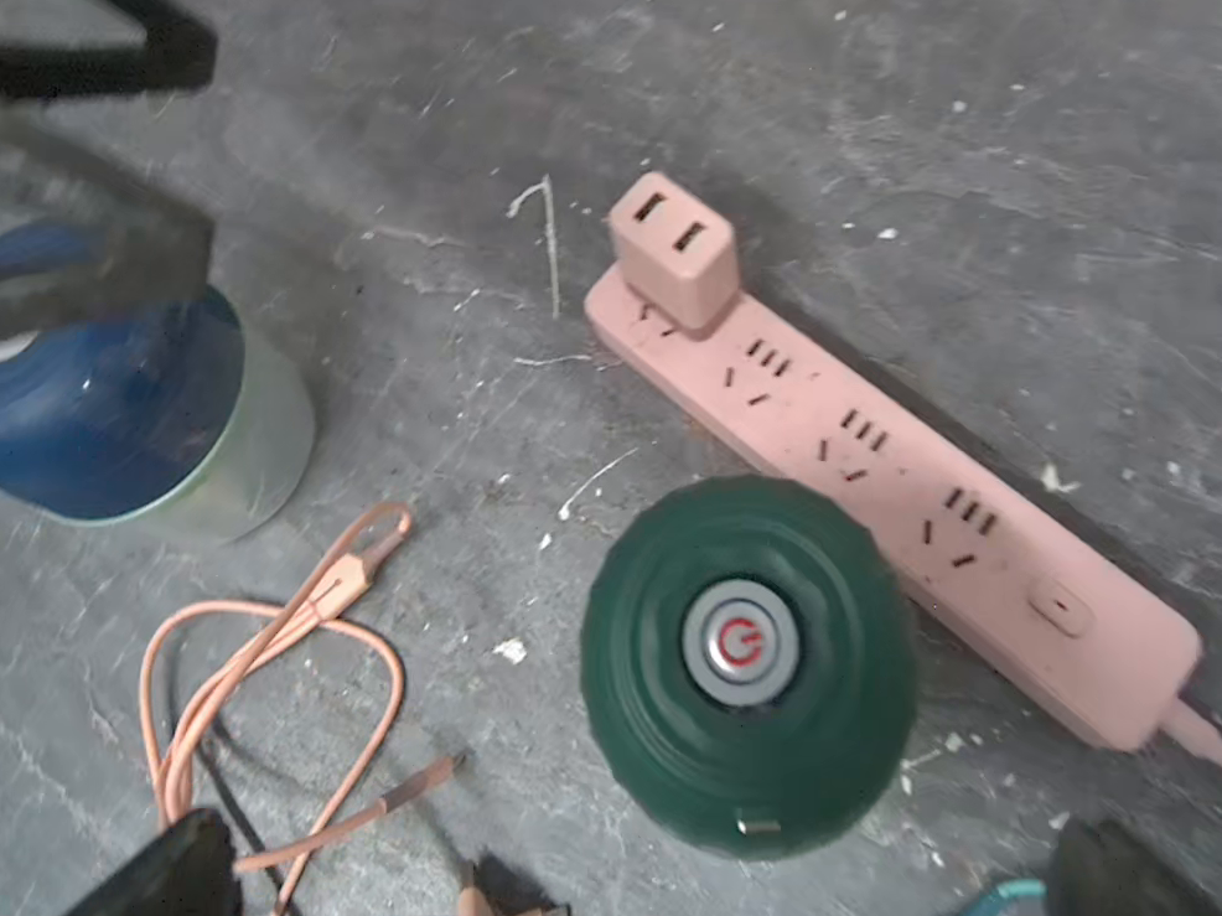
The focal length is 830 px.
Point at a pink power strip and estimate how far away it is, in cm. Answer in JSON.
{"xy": [1011, 580], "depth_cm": 26.4}
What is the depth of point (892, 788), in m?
0.27
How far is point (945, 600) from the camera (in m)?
0.27
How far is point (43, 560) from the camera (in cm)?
33.8
